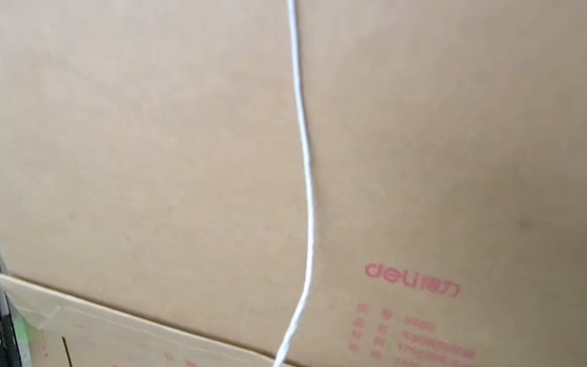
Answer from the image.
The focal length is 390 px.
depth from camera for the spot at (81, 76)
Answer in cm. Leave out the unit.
11

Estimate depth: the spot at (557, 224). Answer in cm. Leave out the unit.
10

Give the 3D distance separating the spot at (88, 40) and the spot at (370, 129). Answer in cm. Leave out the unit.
8

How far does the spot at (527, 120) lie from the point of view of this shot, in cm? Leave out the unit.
9

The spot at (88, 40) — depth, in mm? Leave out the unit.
106

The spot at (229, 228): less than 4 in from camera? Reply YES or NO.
NO

